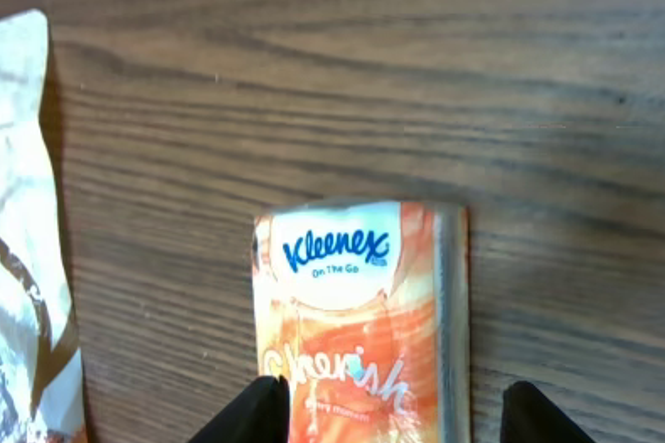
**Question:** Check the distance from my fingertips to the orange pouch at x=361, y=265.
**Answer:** 43 mm.

